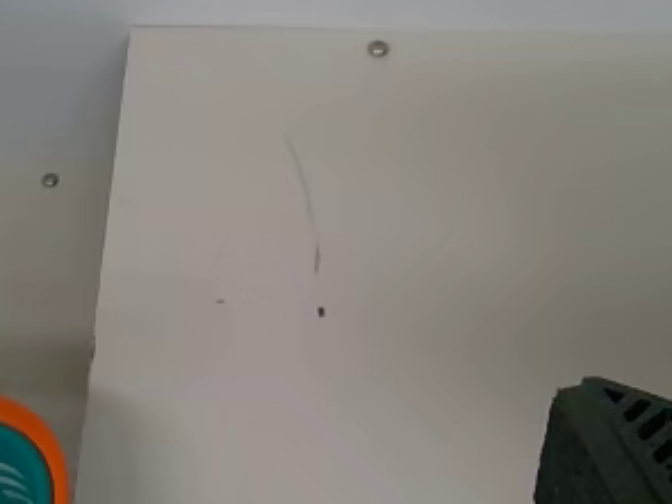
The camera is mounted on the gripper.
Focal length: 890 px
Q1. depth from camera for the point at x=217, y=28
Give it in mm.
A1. About 627 mm.

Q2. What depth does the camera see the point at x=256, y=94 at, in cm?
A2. About 59.4 cm from the camera.

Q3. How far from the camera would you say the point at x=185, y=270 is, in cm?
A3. Approximately 51.6 cm.

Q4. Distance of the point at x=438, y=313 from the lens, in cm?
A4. The point at x=438, y=313 sits about 51.0 cm away.

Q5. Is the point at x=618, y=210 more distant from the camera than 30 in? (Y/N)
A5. N

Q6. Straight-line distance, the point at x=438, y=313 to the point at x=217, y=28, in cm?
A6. Somewhere around 26.3 cm.

